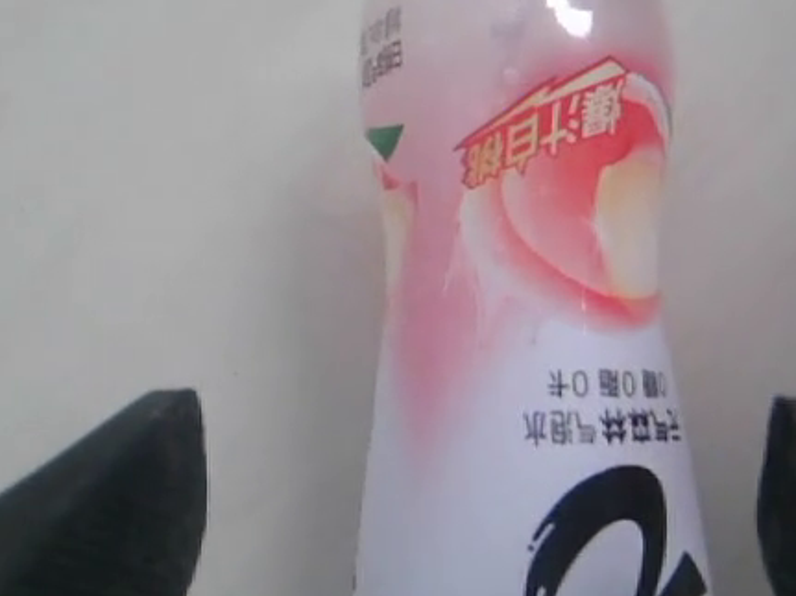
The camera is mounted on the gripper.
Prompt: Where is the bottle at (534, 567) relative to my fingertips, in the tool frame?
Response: right: 6 mm, down: 29 mm, forward: 13 mm

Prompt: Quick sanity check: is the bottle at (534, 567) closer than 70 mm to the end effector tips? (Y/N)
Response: Y

